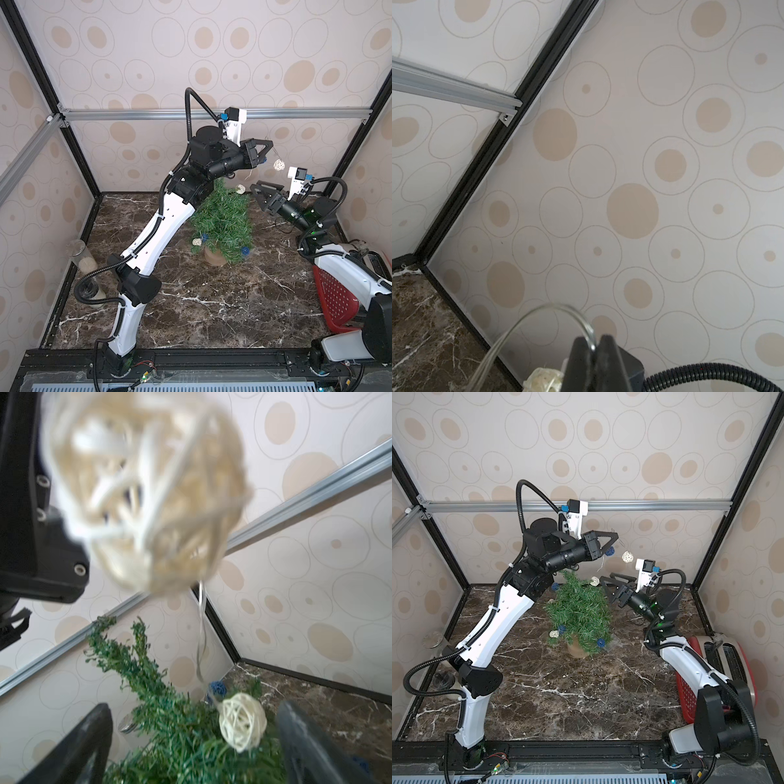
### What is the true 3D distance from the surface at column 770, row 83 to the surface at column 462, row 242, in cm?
My estimate is 73.2 cm.

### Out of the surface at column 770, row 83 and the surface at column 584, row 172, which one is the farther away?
The surface at column 584, row 172 is more distant.

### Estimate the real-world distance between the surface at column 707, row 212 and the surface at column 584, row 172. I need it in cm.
They're about 25.2 cm apart.

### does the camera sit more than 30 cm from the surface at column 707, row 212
Yep.

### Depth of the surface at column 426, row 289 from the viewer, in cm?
Approximately 69.4 cm.

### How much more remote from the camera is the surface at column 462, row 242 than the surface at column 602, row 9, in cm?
By about 18.3 cm.

